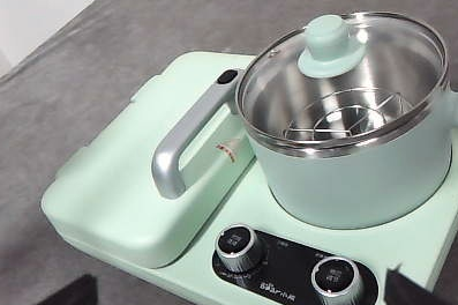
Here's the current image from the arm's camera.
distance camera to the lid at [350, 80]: 14.9 inches
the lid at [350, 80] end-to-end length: 6.0 inches
